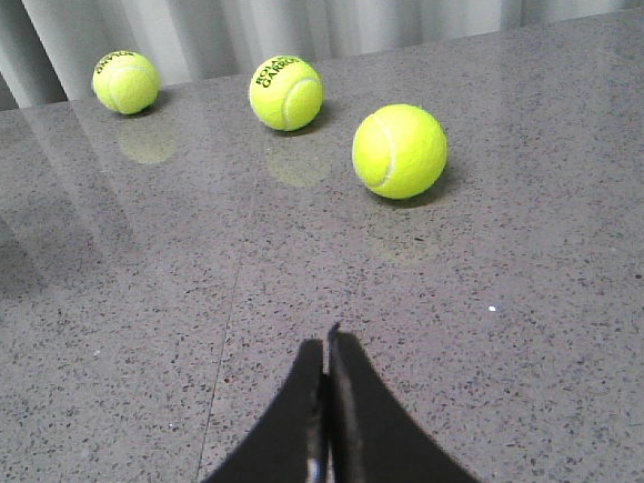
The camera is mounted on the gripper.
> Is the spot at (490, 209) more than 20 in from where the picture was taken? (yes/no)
No.
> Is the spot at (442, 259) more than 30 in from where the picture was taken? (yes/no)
No.
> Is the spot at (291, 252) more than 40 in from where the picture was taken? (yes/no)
No.
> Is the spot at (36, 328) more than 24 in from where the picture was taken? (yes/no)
No.
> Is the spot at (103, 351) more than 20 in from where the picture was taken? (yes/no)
No.
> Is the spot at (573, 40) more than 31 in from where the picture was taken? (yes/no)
No.
